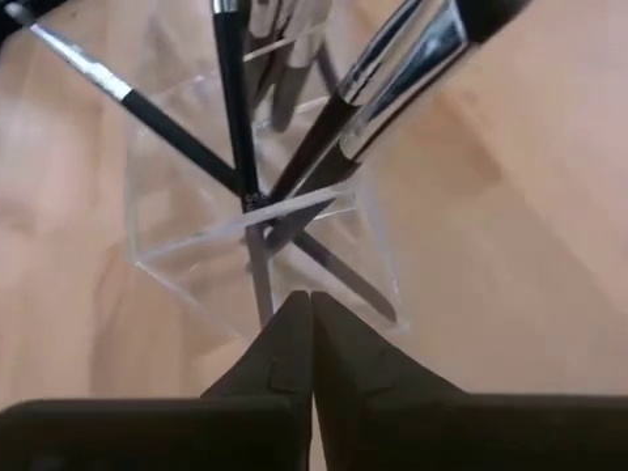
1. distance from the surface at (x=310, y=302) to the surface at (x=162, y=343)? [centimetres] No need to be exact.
approx 10 cm
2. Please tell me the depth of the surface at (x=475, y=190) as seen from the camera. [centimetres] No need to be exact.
I'd say 17 cm.
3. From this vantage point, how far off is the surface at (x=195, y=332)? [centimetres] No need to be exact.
It's 17 cm away.
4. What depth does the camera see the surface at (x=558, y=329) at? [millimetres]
Somewhere near 132 mm.
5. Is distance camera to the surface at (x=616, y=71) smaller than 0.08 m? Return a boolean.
false
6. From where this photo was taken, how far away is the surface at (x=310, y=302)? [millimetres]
It's roughly 97 mm from the lens.
